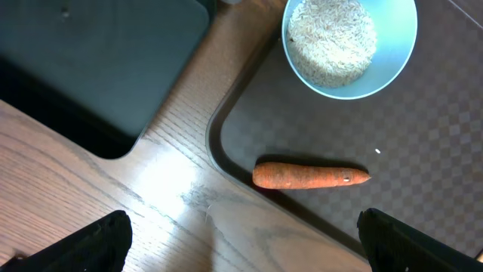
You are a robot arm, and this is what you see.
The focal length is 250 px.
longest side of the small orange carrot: 13.1 cm
